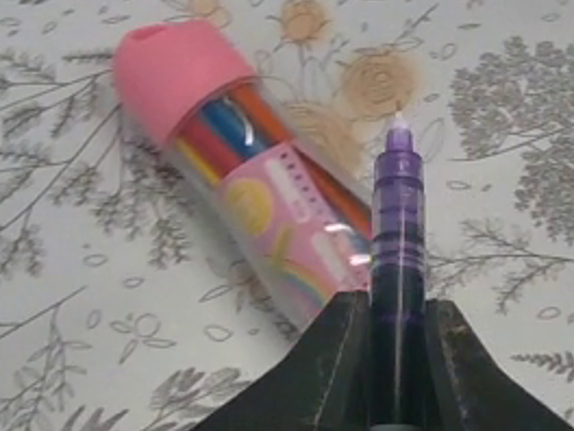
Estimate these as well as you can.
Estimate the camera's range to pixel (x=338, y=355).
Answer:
It's roughly 4.4in from the lens.
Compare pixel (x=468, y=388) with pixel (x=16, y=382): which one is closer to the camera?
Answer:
It's pixel (x=468, y=388).
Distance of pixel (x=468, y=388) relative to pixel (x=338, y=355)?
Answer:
Close to 0.8in.
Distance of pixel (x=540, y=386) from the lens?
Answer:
12.0in, roughly.
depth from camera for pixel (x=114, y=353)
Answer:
About 11.8in.
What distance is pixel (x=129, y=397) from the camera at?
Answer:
Looks like 11.7in.
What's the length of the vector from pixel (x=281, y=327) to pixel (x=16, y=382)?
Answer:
Straight line: 3.5in.
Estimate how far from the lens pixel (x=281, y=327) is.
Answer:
Close to 12.0in.
